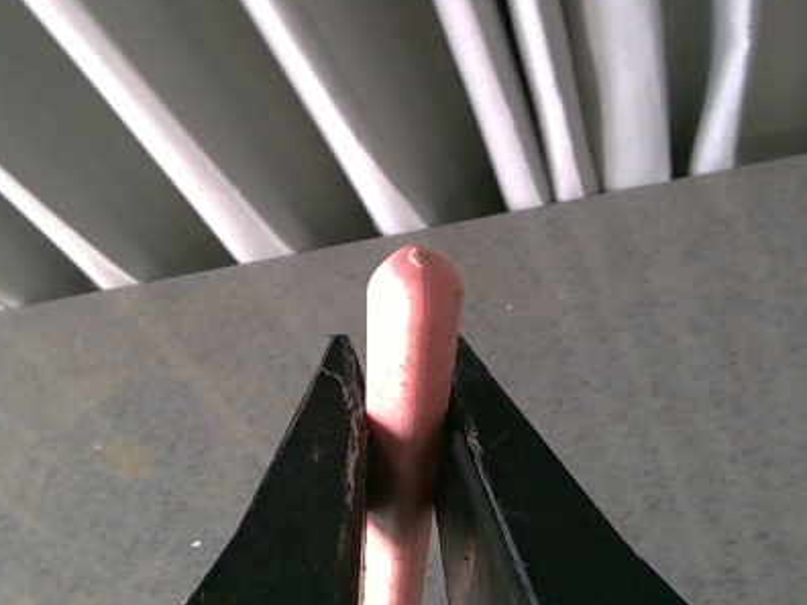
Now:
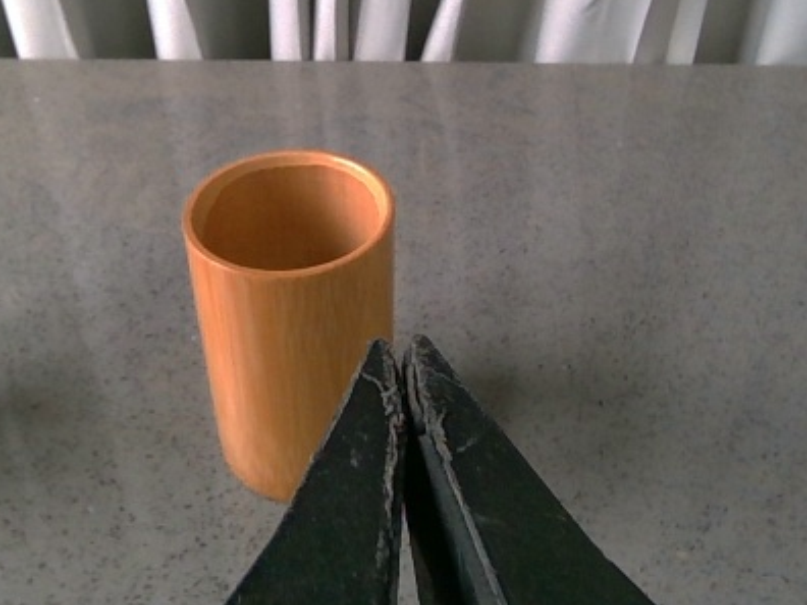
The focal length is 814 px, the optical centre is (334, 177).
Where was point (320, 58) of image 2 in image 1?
[566, 198]
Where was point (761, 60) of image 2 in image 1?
out of view
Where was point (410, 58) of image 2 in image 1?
[679, 174]
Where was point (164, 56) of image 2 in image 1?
[385, 232]
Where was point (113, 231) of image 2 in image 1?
hidden
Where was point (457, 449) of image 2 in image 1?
on the gripper
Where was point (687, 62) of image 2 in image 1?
out of view
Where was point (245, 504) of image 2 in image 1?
out of view
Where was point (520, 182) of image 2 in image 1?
out of view
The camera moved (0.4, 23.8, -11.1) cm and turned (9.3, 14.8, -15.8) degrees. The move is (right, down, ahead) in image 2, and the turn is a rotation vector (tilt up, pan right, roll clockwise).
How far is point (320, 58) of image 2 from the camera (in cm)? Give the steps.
In image 1: (566, 198)
Lens distortion: small
With the camera's turn undone = (566, 198) rotated by (-9.3, -14.8, 15.8) degrees = (322, 361)
Shift in y = 361 - 58 = 303 px
Pixels from centre = 361 - 177 = 184 px
Depth = (focal length * move down - pixels from centre * move ahead) / shift = (814 * 23.8 - 184 * (-11.1)) / 303 = (19373.2 - (-2042.4)) / 303 = 21415.6 / 303 = 70.7 cm
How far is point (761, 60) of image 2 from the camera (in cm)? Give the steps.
In image 1: out of view, so can't triangulate
Estimated depth ≈ 68.5 cm
